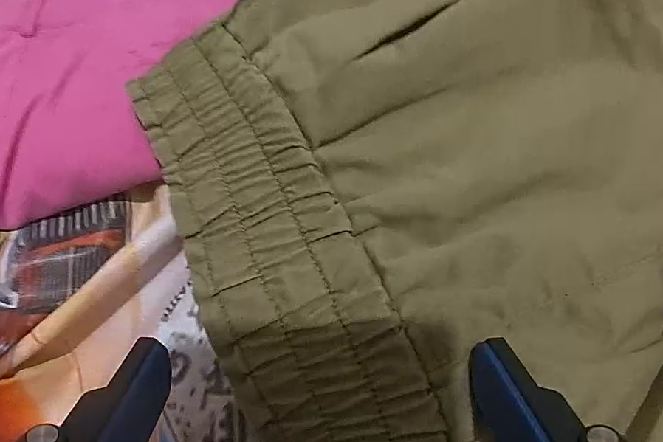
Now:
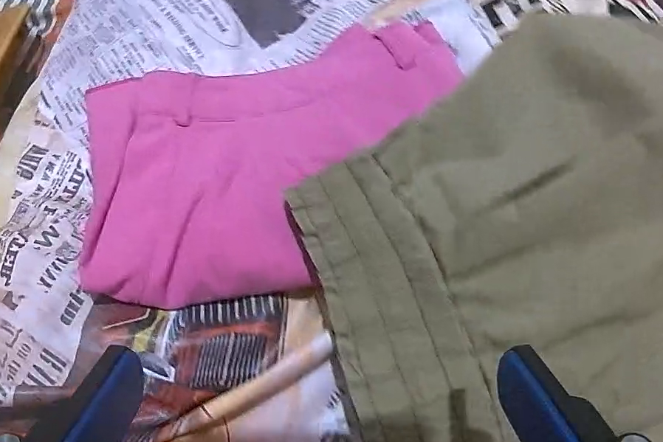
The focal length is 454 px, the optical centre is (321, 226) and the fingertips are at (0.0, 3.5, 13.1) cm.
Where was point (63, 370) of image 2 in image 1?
out of view
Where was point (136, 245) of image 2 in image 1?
out of view
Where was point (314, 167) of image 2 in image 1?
[160, 52]
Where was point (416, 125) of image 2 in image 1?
out of view
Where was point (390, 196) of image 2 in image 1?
[242, 64]
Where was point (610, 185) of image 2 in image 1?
[515, 19]
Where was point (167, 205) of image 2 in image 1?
[5, 119]
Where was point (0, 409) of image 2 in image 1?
out of view
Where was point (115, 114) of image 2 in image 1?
out of view
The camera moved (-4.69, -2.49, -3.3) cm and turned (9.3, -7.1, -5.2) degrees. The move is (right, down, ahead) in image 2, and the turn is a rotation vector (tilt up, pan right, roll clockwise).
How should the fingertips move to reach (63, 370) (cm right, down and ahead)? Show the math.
Match in image 1: out of view, so can't triangulate
Estimated depth ≈ 19.5 cm
Right of the camera ≈ -13.1 cm
Down from the camera ≈ 7.3 cm
Offset = (right, down, depth) − fingertips = (-13.1, 7.3, 19.5) − (0.0, 3.5, 13.1) = (-13.1, 3.8, 6.4) cm
If I closed now, would that point be between the fingertips? no
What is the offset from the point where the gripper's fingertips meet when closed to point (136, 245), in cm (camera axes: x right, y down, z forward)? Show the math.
Match in image 1: out of view, so can't triangulate
Estimated depth ≈ 23.1 cm
Right of the camera ≈ -10.0 cm
Down from the camera ≈ 1.0 cm
Offset = (right, down, depth) − fingertips = (-10.0, 1.0, 23.1) − (0.0, 3.5, 13.1) = (-10.0, -2.5, 10.0) cm
If I closed now, would that point be between the fingertips? no
